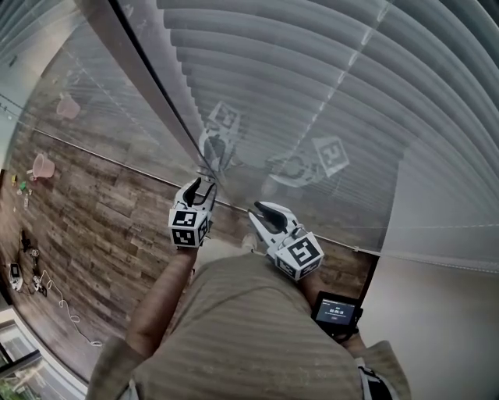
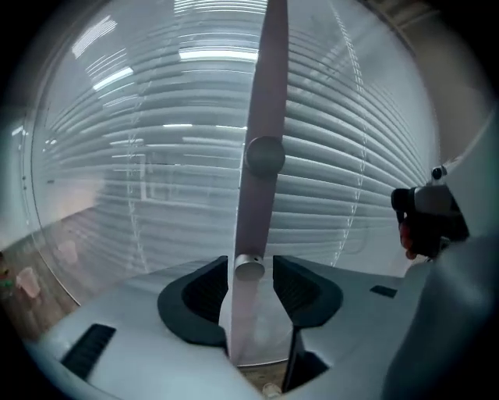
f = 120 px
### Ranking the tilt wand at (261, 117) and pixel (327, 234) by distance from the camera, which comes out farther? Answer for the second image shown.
pixel (327, 234)

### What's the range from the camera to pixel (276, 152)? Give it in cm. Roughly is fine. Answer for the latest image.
about 8 cm

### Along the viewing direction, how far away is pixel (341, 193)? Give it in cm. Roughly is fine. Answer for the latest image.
about 16 cm

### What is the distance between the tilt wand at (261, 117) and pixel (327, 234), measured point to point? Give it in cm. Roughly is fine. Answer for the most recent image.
about 19 cm

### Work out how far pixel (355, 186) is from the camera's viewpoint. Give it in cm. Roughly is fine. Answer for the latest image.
about 16 cm

